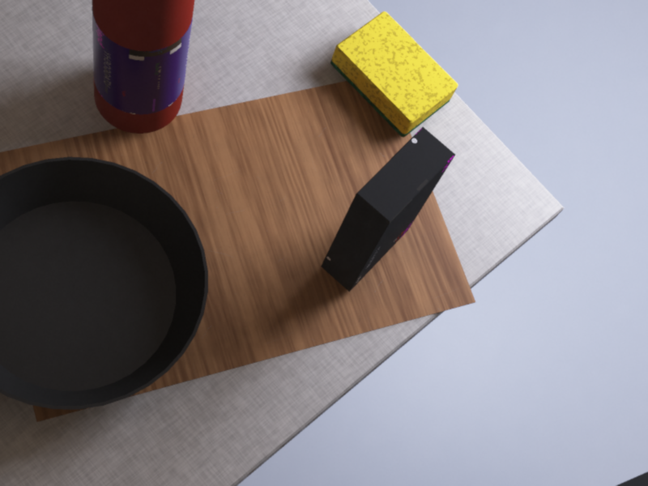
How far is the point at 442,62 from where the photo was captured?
200.3cm

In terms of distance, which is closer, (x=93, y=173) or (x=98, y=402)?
(x=98, y=402)

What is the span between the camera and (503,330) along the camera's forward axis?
1830 mm

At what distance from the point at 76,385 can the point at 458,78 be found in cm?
115.8

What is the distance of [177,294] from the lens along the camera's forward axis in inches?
41.85

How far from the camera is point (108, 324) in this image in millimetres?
1044

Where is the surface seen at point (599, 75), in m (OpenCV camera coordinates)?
(0.499, -0.303, 2.052)

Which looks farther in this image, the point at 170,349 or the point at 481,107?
the point at 481,107

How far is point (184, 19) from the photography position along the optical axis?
0.97 metres

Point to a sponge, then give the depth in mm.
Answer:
[393, 74], 1164 mm

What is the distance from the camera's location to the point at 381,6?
2.03 meters

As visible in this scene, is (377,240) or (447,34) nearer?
(377,240)

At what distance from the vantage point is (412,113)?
1.15 meters

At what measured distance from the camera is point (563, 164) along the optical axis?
6.458 feet

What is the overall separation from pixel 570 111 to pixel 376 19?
35.86 inches

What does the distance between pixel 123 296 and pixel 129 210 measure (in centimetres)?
8.6

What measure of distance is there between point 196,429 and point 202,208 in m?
0.22

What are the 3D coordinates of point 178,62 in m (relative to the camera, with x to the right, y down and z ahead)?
(-0.133, -0.164, 1.035)
